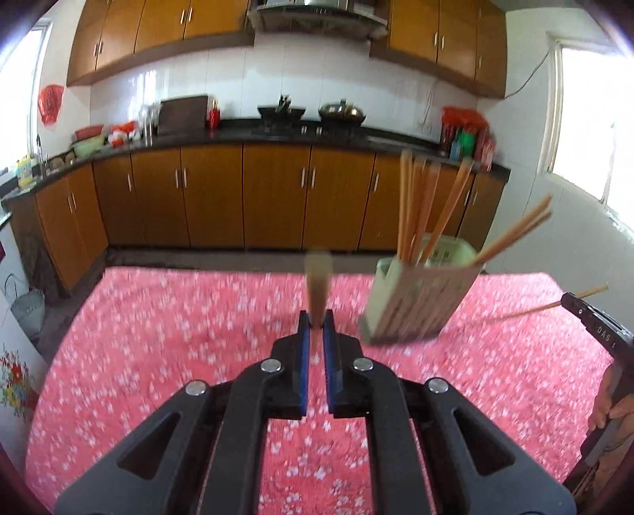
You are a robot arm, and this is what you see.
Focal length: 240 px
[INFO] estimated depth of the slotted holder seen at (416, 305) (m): 0.277
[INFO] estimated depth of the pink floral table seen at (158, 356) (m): 0.247
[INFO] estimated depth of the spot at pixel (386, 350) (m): 0.309
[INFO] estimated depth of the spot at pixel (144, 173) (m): 1.168
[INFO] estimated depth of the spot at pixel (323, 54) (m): 1.353
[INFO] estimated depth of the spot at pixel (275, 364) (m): 0.075
